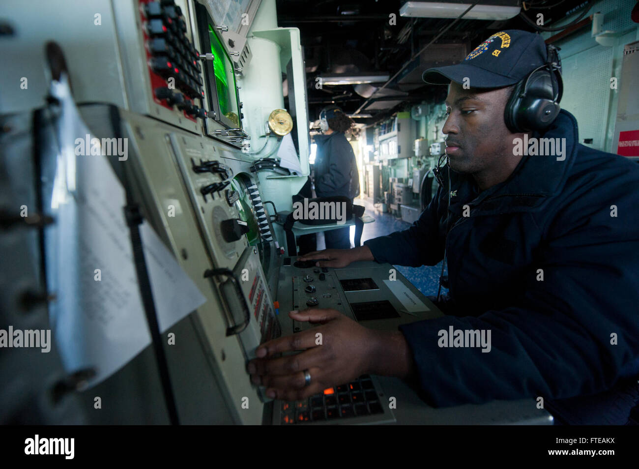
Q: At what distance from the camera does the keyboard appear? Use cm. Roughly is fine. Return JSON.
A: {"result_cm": 47}
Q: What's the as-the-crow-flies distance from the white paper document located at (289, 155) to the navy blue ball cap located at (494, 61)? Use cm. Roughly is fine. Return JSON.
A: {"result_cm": 75}
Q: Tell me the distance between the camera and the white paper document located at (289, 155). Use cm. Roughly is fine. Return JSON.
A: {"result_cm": 124}
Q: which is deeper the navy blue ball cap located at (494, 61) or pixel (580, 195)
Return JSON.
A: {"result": "navy blue ball cap located at (494, 61)"}
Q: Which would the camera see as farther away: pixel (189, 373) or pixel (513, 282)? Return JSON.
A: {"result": "pixel (513, 282)"}
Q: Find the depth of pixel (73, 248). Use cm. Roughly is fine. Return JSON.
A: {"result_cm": 34}
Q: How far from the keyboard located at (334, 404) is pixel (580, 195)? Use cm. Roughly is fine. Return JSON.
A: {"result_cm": 56}
